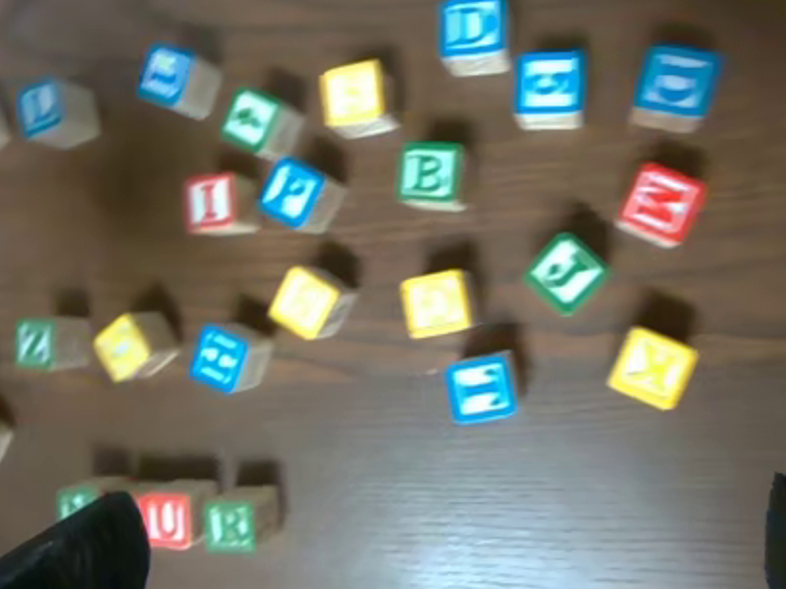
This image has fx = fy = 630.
Straight-line range from the fingertips to the yellow-faced cube located at [437, 308]: 8.8 in.
The separation between the fingertips and the blue cube located at [479, 377] measures 8.6 in.
Looking through the camera, the block located at [655, 360] is about 11.4 in away.
With respect to the fingers, the block located at [655, 360] is located on the right.
